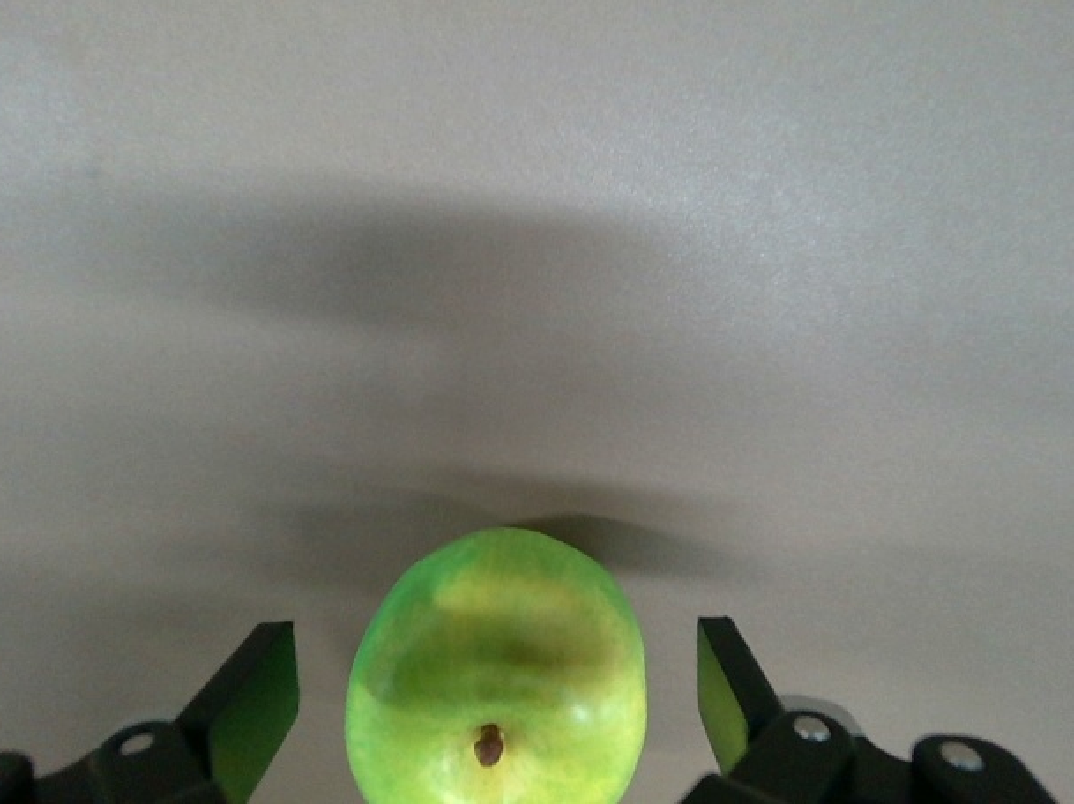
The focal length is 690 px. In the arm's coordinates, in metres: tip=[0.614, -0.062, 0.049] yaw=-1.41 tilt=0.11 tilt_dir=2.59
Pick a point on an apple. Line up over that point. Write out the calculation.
Apple: pixel (499, 688)
Going straight down, the gripper lands at: (497, 631)
Error right in the image ≈ 0.000 m
Error up in the image ≈ -0.010 m
Image right, in the arm's axes = (cos(yaw), sin(yaw)) = (cos(-1.41), sin(-1.41)) = (0.160, -0.987)
Image up, in the arm's axes = (-sin(yaw), cos(yaw)) = (0.987, 0.160)
Move = error right * image right + error up * image up = 0.000 * (0.160, -0.987) + (-0.010) * (0.987, 0.160) = (-0.010, -0.002) m
New position = tip + move = (0.614, -0.062) + (-0.010, -0.002) = (0.604, -0.064) m
Distance to move = sqrt((-0.010)^2 + (-0.002)^2) = 0.010 m
Already lined up (within 0.02 m)? 0.010 < 0.02, so yes
